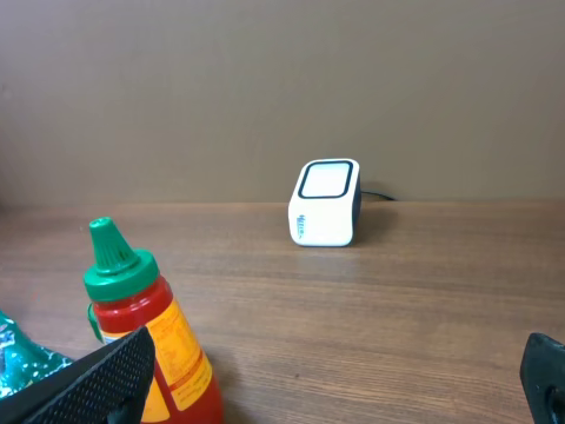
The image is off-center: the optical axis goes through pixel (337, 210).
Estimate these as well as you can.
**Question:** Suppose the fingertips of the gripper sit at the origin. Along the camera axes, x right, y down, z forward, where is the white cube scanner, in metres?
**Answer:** (-0.015, -0.051, 0.422)

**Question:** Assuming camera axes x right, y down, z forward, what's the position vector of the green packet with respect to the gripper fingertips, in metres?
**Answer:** (-0.309, 0.108, 0.259)

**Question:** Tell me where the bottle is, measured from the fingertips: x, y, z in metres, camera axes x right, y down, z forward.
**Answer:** (-0.118, 0.019, 0.125)

